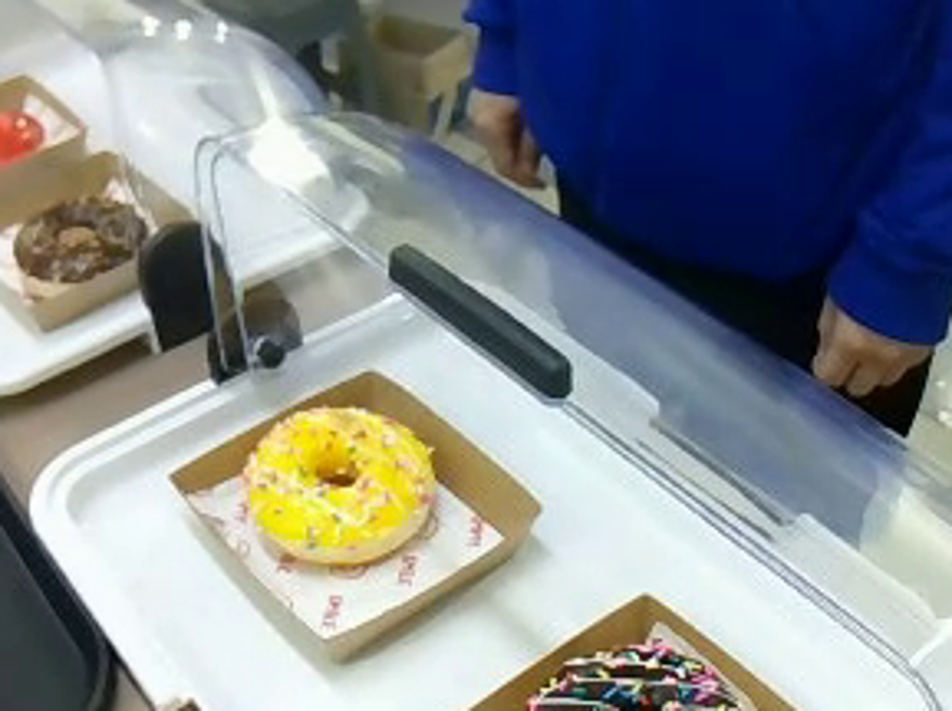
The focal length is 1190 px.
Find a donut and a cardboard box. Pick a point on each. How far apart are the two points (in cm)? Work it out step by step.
Donut: at (340, 482), depth: about 59.6 cm
Cardboard box: at (466, 465), depth: about 60.4 cm
Offset across the image: about 6.3 cm
Depth offset = 60.4 - 59.6 = 0.8 cm
Straight-line distance = sqrt(offset across the image^2 + depth offset^2) = sqrt(6.3^2 + 0.8^2) = 6.4 cm
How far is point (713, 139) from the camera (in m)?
0.71
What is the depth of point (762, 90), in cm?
66.4
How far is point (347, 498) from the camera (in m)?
0.58
